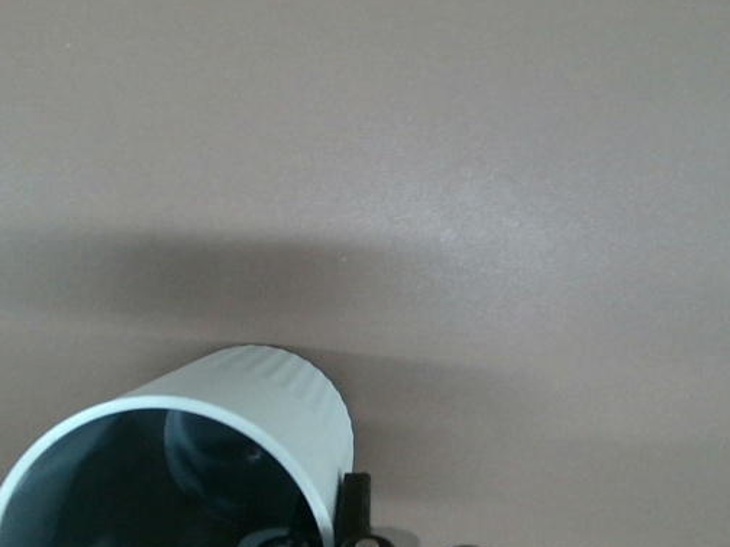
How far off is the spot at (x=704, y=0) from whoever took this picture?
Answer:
0.211 meters, roughly.
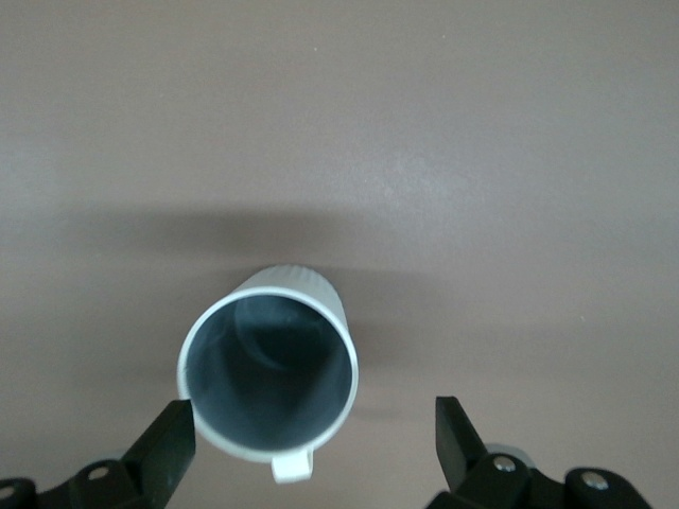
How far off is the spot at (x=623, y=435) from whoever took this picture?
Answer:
0.292 meters, roughly.
